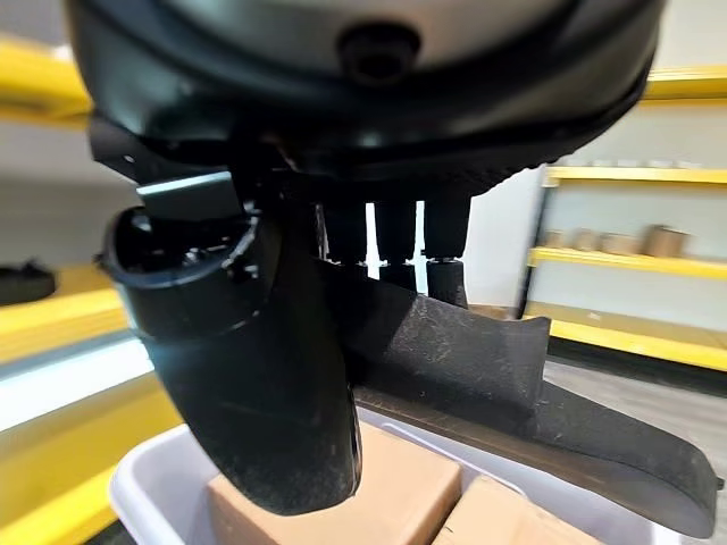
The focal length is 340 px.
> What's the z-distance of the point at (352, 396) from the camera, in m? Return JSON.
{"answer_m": 0.086}
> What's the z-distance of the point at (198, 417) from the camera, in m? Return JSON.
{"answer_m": 0.068}
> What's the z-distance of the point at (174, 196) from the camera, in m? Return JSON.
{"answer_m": 0.059}
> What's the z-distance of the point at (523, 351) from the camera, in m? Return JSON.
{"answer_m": 0.090}
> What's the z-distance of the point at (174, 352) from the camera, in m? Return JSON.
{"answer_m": 0.062}
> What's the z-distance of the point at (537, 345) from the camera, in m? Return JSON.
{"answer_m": 0.093}
